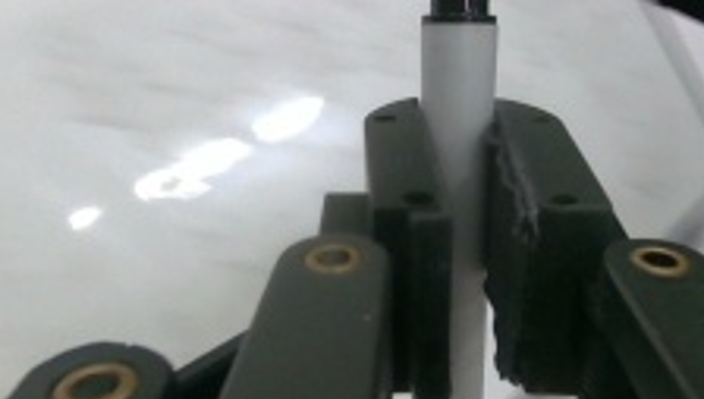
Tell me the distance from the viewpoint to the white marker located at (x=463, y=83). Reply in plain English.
The camera is separated from the white marker located at (x=463, y=83) by 0.101 m.

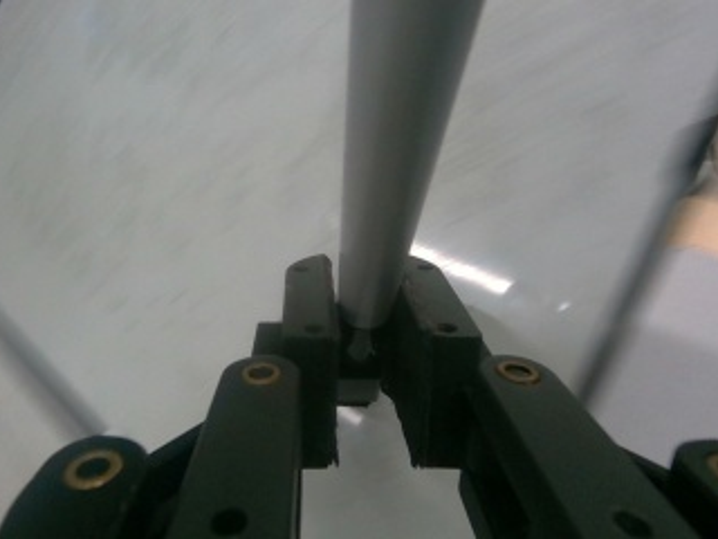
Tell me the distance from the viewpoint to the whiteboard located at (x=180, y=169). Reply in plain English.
The camera is separated from the whiteboard located at (x=180, y=169) by 0.177 m.

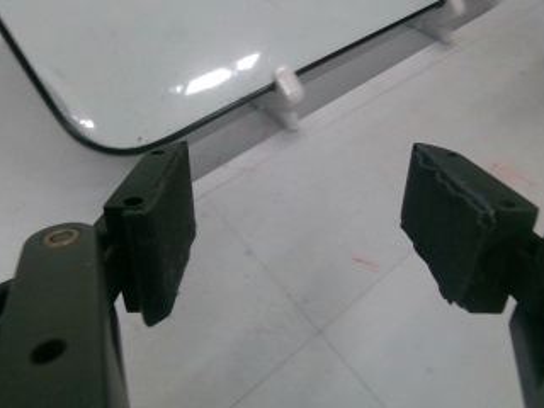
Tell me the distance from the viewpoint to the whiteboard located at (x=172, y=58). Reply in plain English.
The camera is separated from the whiteboard located at (x=172, y=58) by 0.183 m.

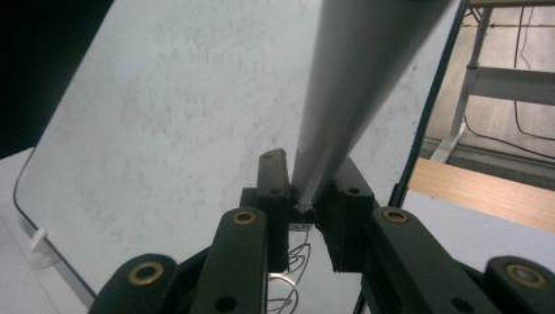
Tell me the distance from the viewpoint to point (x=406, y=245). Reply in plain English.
The camera is separated from point (x=406, y=245) by 0.062 m.

